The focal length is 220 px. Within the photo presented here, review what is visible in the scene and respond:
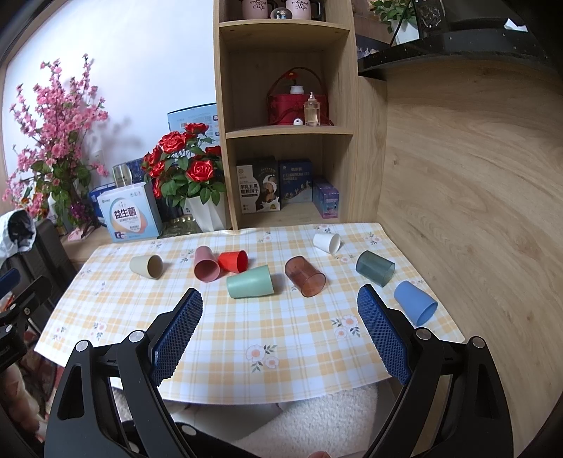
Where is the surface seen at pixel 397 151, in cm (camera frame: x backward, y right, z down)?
(-59.1, 38.7, -26.8)

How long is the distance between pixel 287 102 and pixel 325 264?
0.618m

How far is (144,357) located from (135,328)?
0.500m

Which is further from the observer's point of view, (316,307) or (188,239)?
(188,239)

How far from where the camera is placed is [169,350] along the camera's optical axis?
73 millimetres

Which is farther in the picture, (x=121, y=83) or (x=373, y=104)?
(x=121, y=83)

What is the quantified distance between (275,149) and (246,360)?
878mm

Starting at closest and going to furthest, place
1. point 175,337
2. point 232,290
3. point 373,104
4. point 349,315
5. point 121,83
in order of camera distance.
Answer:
point 175,337 → point 349,315 → point 232,290 → point 373,104 → point 121,83

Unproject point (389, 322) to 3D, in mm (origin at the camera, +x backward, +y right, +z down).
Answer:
(-79, 48, 38)

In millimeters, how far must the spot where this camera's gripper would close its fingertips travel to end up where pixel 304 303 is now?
391

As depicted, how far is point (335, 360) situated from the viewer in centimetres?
35.8

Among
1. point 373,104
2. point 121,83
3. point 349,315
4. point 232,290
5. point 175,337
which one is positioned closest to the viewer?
point 175,337

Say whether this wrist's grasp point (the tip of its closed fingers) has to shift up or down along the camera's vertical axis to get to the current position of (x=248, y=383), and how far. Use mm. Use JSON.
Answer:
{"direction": "down", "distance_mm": 234}

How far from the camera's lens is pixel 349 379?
1.040 feet

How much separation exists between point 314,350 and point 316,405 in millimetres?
122

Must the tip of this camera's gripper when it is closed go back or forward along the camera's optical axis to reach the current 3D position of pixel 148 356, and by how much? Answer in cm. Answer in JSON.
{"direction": "back", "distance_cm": 6.6}

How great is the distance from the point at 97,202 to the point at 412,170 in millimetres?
1459

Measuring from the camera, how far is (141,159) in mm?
775

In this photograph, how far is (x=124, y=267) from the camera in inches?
24.42

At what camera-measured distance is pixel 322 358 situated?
0.365 meters

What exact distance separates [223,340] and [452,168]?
642 mm

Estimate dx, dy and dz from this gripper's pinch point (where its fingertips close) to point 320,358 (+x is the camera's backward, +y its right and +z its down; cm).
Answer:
(-23.7, 8.2, 20.3)

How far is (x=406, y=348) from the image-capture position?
0.208 feet

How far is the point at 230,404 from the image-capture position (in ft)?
0.942

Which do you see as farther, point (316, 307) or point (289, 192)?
point (289, 192)

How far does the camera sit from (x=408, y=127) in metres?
0.500

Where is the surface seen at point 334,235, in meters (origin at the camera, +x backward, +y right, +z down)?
(-0.648, 0.172, 0.003)
